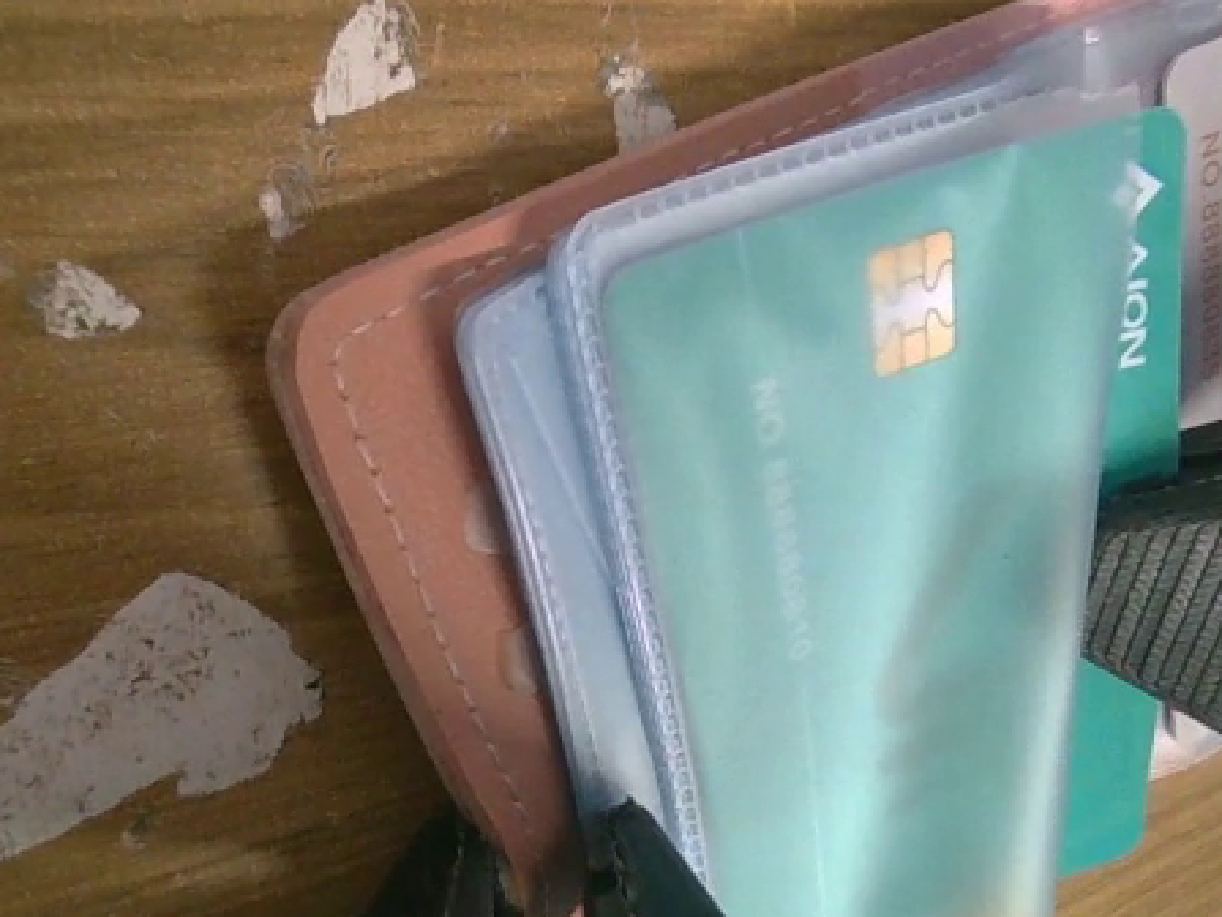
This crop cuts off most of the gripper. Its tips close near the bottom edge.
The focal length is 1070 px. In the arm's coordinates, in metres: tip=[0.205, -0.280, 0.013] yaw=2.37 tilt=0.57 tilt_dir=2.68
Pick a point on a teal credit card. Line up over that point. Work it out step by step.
Teal credit card: pixel (1116, 716)
Spot straight below the gripper: (536, 878)
Gap right in the picture ≈ 0.067 m
Gap up in the picture ≈ 0.003 m
Picture right, in the arm's axes = (cos(yaw), sin(yaw)) = (cos(2.37), sin(2.37)) = (-0.717, 0.697)
Picture up, in the arm's axes = (-sin(yaw), cos(yaw)) = (-0.697, -0.717)
Move = gap right × picture right + gap up × picture up = 0.067 × (-0.717, 0.697) + 0.003 × (-0.697, -0.717) = (-0.050, 0.045) m
Goal = tip + move = (0.205, -0.280) + (-0.050, 0.045) = (0.155, -0.235) m
Length of the move = √((-0.050)² + 0.045²) = 0.067 m
Lined up before moving (within 0.02 m)? 0.067 ≥ 0.02, so no
